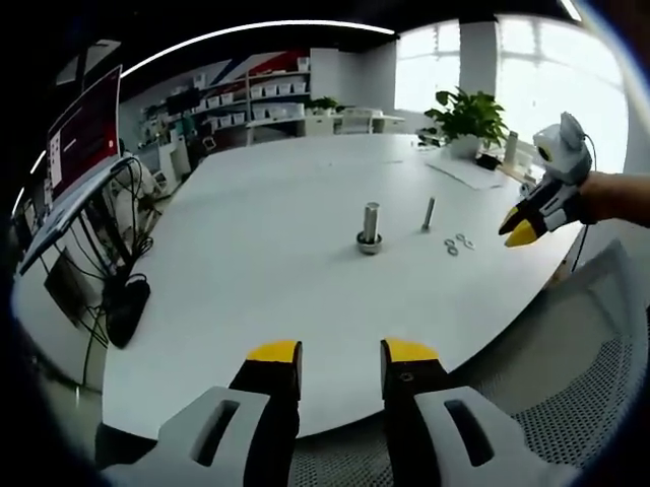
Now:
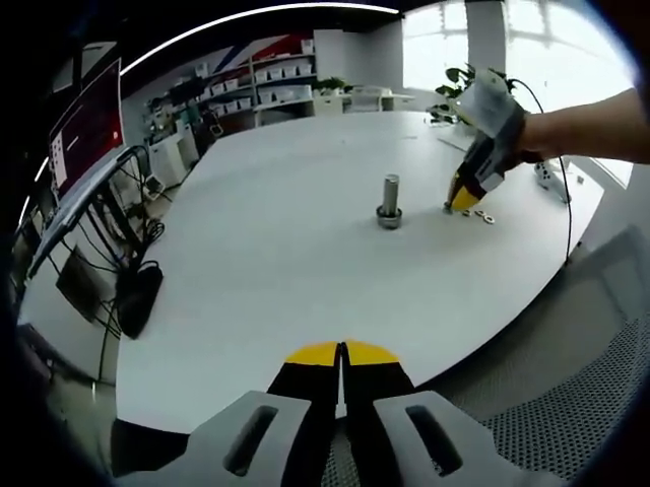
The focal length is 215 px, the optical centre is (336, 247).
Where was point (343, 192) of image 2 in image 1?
[327, 217]
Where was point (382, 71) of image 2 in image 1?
[374, 92]
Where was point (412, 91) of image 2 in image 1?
[403, 113]
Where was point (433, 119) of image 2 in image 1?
[420, 142]
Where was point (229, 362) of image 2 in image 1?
[211, 377]
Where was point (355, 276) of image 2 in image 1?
[334, 300]
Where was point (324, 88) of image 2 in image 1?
[316, 108]
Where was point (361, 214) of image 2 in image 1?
[342, 239]
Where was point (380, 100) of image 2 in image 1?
[371, 122]
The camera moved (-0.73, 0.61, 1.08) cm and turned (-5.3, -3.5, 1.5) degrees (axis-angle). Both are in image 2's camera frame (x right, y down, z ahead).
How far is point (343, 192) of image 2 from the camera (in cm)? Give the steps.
Match in image 1: (327, 217)
Lens distortion: small
Corrected for the turn = (327, 217) rotated by (5.3, 3.5, -1.5) degrees = (339, 197)
Parallax in y = 197 - 192 = 5 px, too small to triangulate
Depth: about 35.4 cm
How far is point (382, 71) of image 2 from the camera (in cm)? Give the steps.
Match in image 1: (374, 92)
Lens distortion: too large to triangulate
Depth: about 346.5 cm
